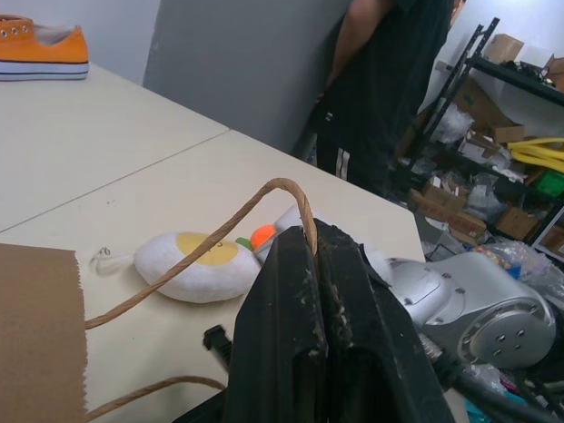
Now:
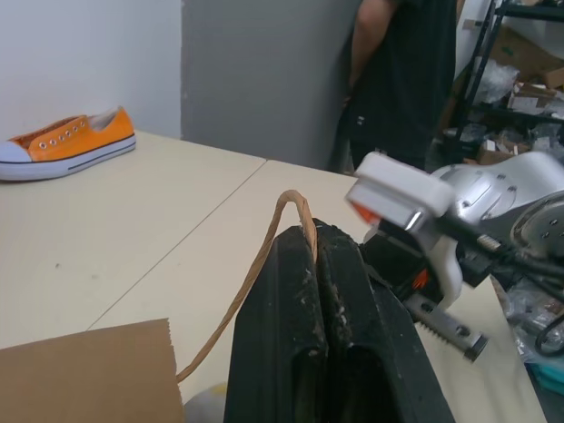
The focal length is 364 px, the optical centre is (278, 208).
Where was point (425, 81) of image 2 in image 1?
[399, 96]
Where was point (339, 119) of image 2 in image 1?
[309, 112]
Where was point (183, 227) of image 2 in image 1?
[123, 167]
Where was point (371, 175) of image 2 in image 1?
moved
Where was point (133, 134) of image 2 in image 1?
[86, 62]
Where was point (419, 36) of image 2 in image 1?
[404, 51]
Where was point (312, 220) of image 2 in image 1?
on the gripper
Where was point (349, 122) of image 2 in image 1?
[318, 117]
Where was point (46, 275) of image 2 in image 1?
out of view
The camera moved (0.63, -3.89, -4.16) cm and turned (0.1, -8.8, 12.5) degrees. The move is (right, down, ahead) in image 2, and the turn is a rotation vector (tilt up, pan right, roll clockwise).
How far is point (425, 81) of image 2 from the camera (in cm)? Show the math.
Match in image 1: (399, 96)
Lens distortion: small
Corrected for the turn = (399, 96) rotated by (-0.1, 8.8, -12.5) degrees = (435, 59)
Parallax in y = 59 - 81 = -22 px
Pixels from centre = 59 - 208 = -149 px
Depth = (focal length · move down - pixels from centre · move ahead) / parallax = (364 · (-3.89) - (-149) · (-4.16)) / (-22) = (-1415.96 - 619.84) / (-22) = -2035.8 / (-22) = 92.5 cm
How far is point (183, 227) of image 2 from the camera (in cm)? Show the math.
Match in image 1: (123, 167)
Lens distortion: small
Corrected for the turn = (123, 167) rotated by (-0.1, 8.8, -12.5) degrees = (180, 197)
Parallax in y = 197 - 227 = -30 px
Pixels from centre = 197 - 208 = -11 px
Depth = (focal length · move down - pixels from centre · move ahead) / parallax = (364 · (-3.89) - (-11) · (-4.16)) / (-30) = (-1415.96 - 45.76) / (-30) = -1461.72 / (-30) = 48.7 cm
